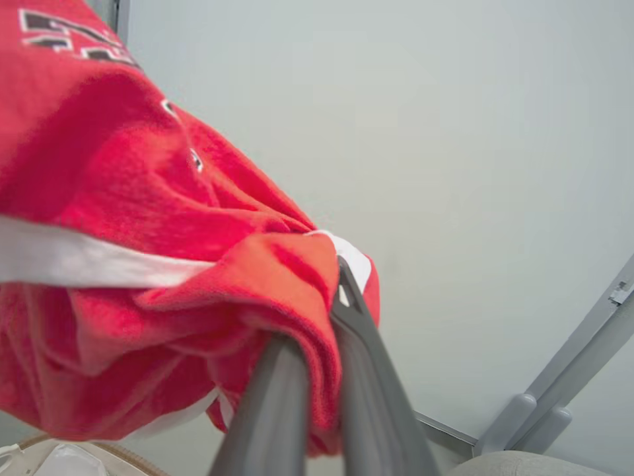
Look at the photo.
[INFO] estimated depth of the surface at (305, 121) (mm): 554
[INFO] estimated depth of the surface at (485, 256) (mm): 545
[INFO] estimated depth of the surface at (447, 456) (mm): 704
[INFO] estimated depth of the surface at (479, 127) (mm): 485
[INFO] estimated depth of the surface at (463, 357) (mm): 613
